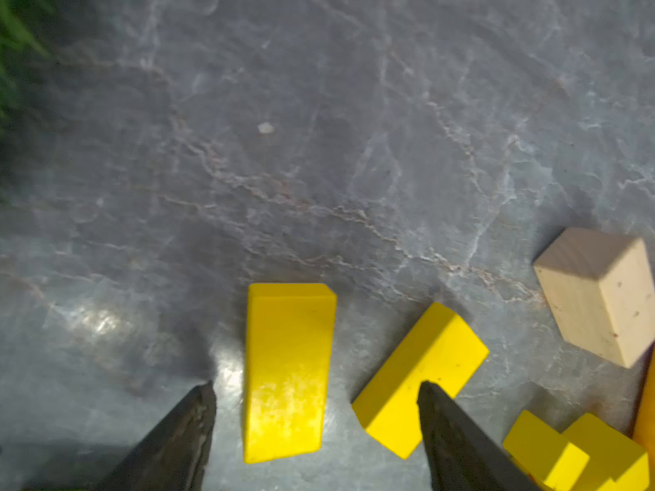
> To crop this photo so the plain tan block at pixel column 593, row 266 stays in but the yellow building block at pixel column 439, row 354 is cut off, which side should I trim from, right or left?
left
> Using column numbers that increase to the right, is the column of the plain tan block at pixel column 593, row 266 the bigger number compared with the yellow building block at pixel column 439, row 354?
yes
